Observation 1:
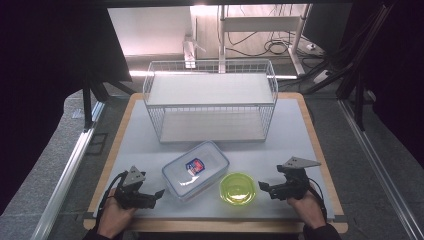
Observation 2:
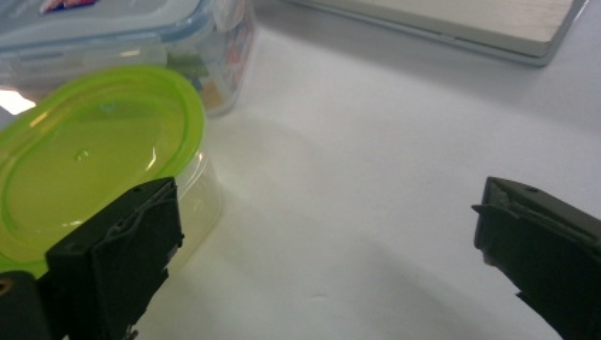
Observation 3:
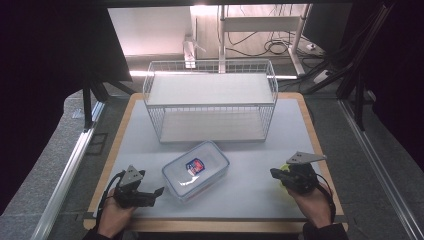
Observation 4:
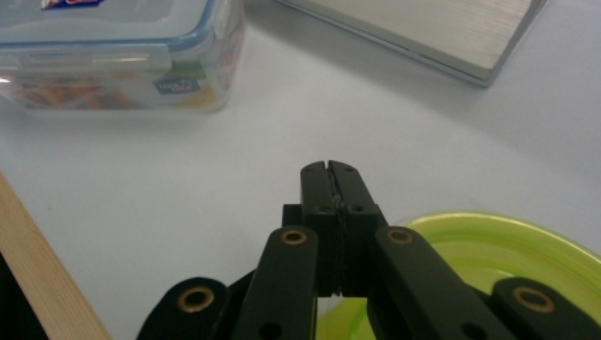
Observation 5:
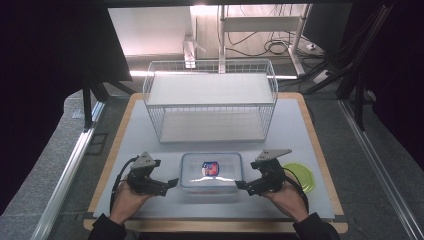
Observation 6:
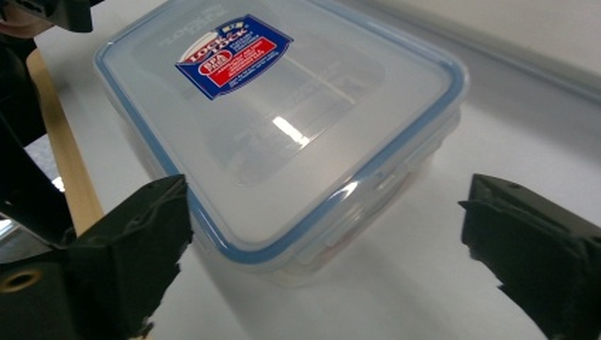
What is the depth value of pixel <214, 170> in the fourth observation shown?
8.3 inches
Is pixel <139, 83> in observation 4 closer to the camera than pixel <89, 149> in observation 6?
yes
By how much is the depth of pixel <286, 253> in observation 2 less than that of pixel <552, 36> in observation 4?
3.7 inches
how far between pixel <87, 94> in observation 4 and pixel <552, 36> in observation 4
14.1 inches
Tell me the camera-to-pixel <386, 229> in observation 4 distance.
3.0 inches
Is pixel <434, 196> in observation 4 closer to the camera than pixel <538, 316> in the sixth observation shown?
no
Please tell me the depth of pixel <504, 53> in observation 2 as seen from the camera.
7.4 inches
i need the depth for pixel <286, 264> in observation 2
5.7 inches
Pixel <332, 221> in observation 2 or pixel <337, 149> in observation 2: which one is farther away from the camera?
pixel <337, 149> in observation 2
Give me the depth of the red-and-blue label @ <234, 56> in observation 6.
6.3 inches
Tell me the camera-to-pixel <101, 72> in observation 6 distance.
7.1 inches
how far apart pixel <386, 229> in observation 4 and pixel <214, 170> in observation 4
6.2 inches
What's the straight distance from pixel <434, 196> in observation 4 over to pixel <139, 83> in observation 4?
8.1 inches
